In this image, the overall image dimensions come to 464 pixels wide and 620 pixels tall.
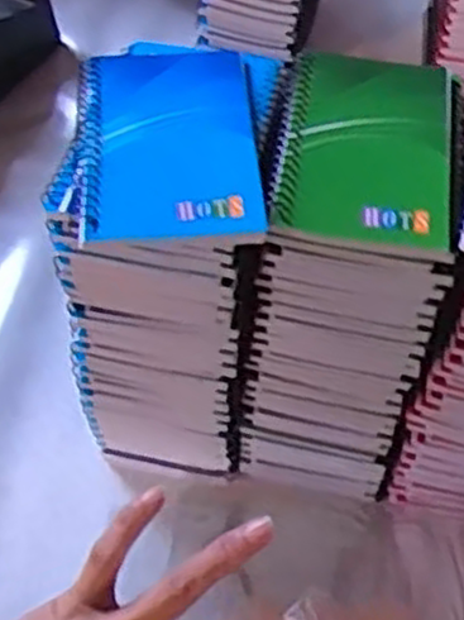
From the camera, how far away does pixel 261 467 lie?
1.942ft

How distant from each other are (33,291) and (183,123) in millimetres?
270

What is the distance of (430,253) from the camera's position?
41.9cm

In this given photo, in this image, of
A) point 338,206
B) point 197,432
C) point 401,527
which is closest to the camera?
point 338,206

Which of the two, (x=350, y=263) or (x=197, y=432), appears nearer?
(x=350, y=263)

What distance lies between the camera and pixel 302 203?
0.425m

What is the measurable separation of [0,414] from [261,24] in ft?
1.300

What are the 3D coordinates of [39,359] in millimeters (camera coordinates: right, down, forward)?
(-133, 33, 649)

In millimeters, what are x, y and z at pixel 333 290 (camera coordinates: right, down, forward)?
(49, -10, 449)

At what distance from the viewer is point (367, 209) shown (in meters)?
0.421

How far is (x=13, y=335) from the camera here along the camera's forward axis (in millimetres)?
656

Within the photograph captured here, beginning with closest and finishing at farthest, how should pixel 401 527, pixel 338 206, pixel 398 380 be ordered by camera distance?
pixel 338 206 < pixel 398 380 < pixel 401 527

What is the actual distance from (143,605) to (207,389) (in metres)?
0.143

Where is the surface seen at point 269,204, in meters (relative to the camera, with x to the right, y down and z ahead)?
(0.018, -0.049, 0.424)

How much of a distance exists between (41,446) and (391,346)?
257mm

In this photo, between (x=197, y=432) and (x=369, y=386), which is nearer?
(x=369, y=386)

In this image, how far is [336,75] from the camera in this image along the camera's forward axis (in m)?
0.482

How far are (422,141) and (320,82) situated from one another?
0.223 feet

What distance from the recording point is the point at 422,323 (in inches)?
17.95

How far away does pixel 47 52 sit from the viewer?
2.680ft

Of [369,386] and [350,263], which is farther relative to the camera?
[369,386]

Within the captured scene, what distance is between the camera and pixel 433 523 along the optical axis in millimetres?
618

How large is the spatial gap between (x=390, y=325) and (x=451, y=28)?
39.8cm
